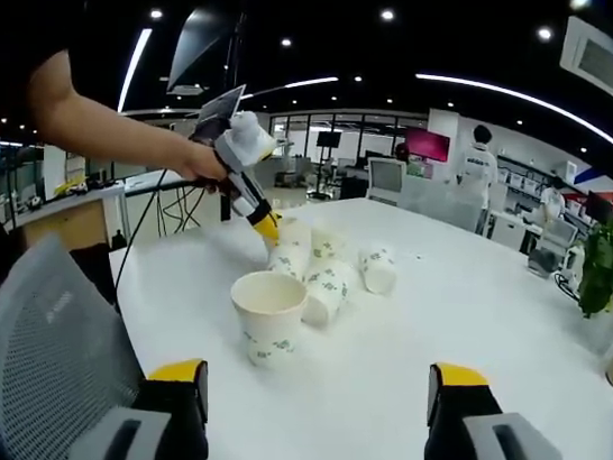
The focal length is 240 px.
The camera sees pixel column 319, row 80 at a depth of 376.3 cm.
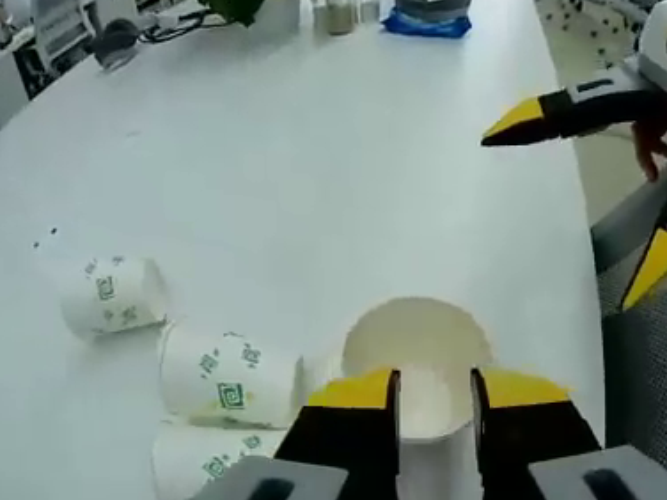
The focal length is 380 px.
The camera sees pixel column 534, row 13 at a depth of 75.1 cm.
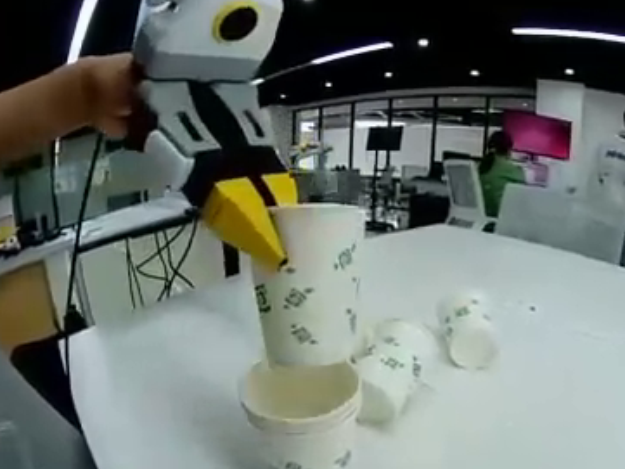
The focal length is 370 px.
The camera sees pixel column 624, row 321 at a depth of 44.5 cm.
